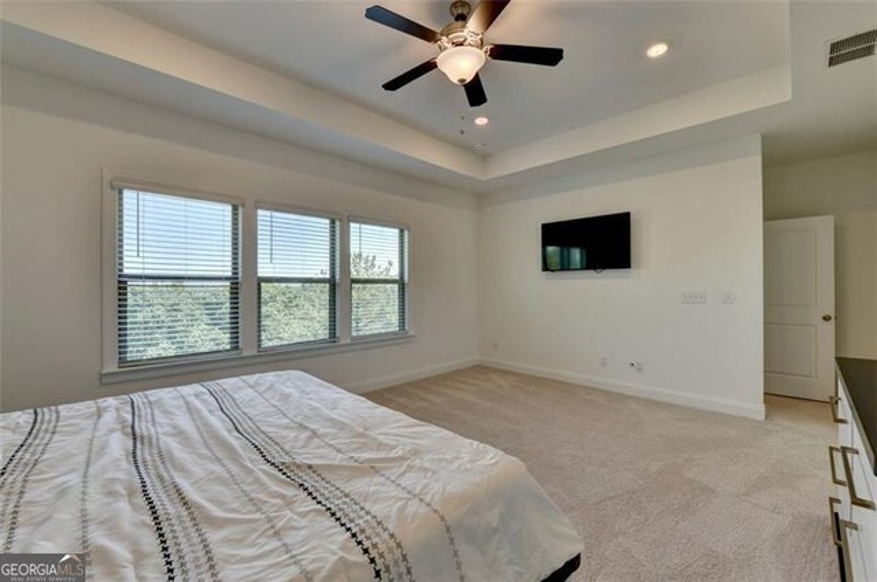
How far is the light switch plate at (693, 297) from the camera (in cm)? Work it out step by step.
Edges: (680, 297), (707, 297)
Real span ~ 28.3 cm
Apparent span = 707 - 680 = 27 px
Focal length ~ 370 px
Depth = focal length * real span / apparent span = 370 * 28.3 / 27 = 387.8 cm
